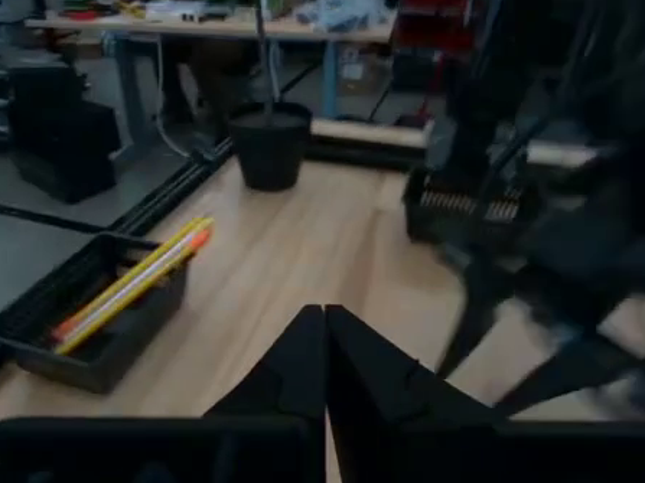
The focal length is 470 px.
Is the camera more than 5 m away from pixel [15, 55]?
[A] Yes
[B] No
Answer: [B]
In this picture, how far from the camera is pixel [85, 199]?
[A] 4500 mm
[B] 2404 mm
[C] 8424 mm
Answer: [B]
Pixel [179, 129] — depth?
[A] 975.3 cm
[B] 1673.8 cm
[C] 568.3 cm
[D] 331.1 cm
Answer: [D]
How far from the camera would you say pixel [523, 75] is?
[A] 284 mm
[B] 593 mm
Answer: [B]
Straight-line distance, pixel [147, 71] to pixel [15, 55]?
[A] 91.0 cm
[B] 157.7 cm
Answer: [A]
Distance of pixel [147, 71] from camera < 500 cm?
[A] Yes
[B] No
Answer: [A]
